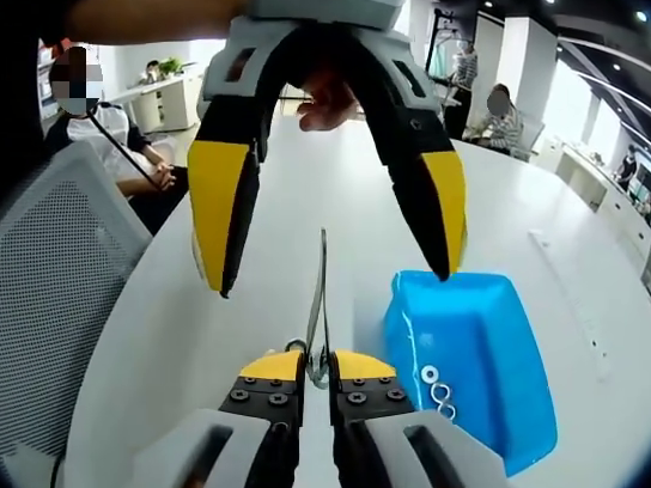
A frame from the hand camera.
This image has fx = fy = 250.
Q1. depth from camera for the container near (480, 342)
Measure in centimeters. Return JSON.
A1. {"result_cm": 19.4}

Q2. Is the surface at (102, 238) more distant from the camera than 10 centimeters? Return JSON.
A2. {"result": true}

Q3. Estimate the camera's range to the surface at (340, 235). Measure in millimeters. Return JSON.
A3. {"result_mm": 293}

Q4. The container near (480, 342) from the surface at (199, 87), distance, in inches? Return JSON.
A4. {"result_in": 152.3}

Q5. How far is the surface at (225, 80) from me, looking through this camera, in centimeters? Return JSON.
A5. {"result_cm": 7.9}

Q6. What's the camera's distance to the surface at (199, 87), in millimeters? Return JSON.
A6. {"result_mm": 2702}

